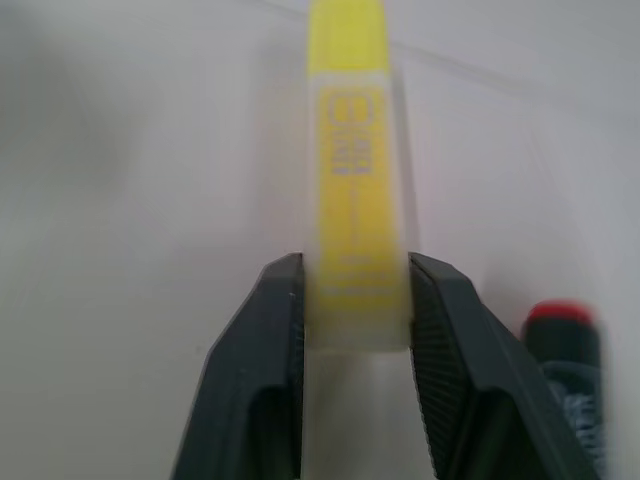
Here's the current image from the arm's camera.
| measured depth of point column 320, row 102 | 0.10 m. |
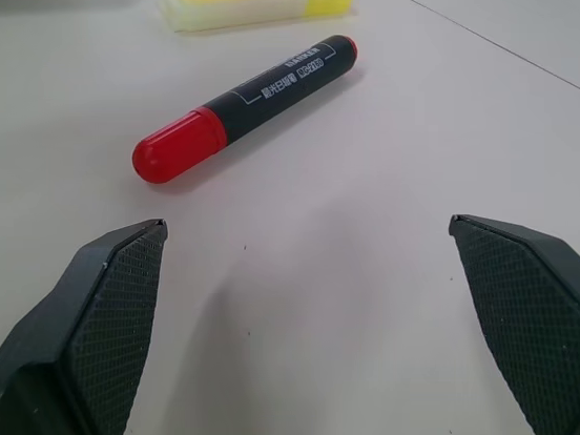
| measured depth of point column 59, row 420 | 0.06 m. |
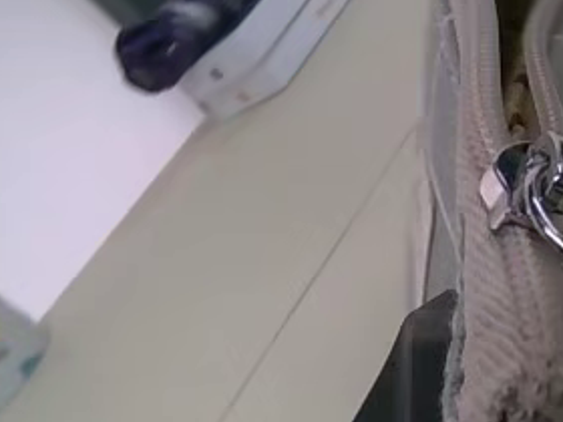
| measured depth of point column 469, row 207 | 0.08 m. |
